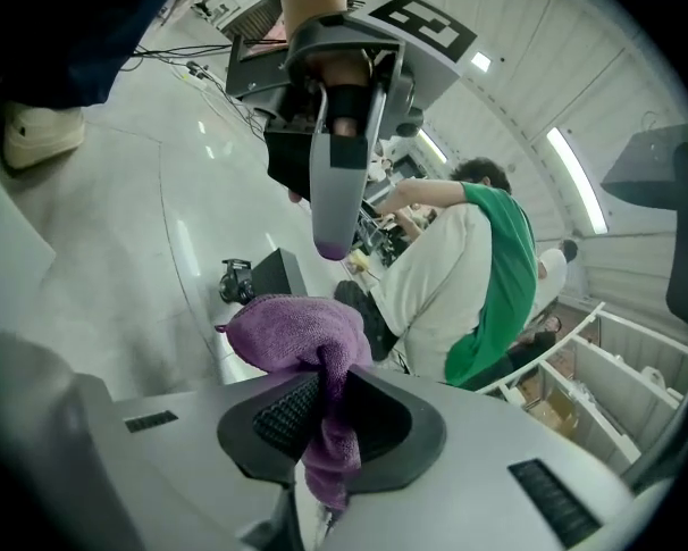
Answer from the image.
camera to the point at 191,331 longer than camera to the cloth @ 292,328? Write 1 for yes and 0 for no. 1
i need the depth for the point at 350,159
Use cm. 7.8 centimeters
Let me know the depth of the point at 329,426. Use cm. 8.7 centimeters
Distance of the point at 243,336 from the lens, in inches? 3.4 inches
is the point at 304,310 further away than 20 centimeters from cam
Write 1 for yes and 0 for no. 0
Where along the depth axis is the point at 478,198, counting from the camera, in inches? 13.7 inches
